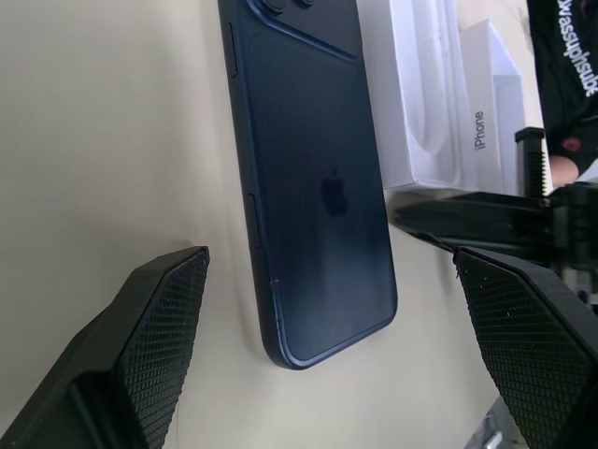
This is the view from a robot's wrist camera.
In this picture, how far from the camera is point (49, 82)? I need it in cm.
Depth: 8.1 cm.

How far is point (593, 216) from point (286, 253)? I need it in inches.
My estimate is 5.4 in.

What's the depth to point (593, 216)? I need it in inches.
I'd estimate 6.1 in.

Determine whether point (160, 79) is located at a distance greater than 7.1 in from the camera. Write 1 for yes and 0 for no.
0

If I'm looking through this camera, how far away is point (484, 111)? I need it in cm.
26.4 cm, roughly.

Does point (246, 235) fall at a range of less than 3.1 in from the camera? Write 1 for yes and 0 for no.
0

